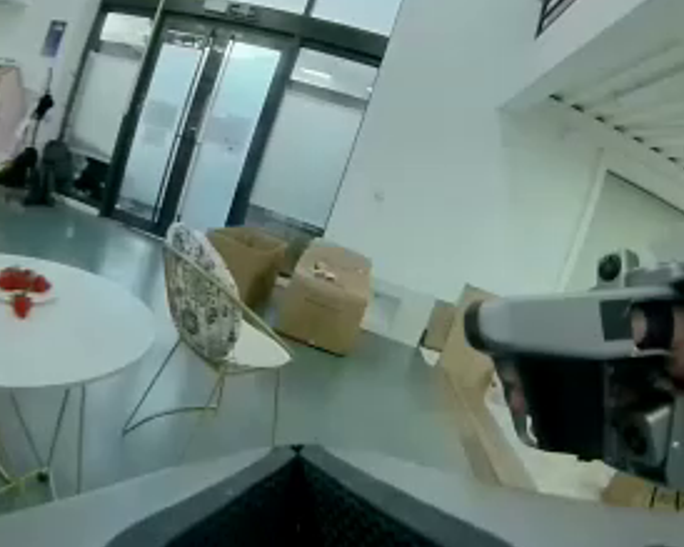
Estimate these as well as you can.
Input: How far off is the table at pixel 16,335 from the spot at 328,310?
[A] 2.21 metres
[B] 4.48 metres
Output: [A] 2.21 metres
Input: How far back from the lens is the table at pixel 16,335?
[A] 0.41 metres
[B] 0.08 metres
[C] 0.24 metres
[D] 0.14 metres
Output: [A] 0.41 metres
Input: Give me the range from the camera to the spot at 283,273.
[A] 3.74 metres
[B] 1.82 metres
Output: [A] 3.74 metres
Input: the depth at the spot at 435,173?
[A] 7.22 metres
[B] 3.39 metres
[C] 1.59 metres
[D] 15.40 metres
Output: [B] 3.39 metres
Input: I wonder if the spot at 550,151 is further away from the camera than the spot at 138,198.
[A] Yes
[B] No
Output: [B] No
